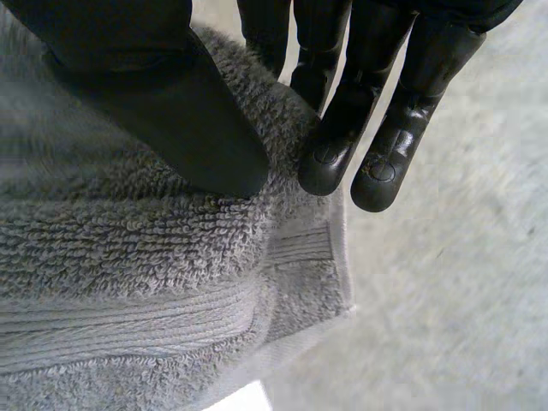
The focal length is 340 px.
Could you estimate how far the surface at (536, 125) is from the camera?
~58.7 centimeters.
camera to the surface at (426, 192) distance pls
~63.8 centimeters.
30 centimeters: is the surface at (443, 119) farther than that from the camera?
Yep.
What distance is the surface at (455, 245) from the camera at?
~61.8 centimeters.
how about the surface at (509, 118), is it farther than 28 centimeters from the camera
Yep.
What's the distance to the surface at (518, 102) from the camera position?
~59.7 centimeters.
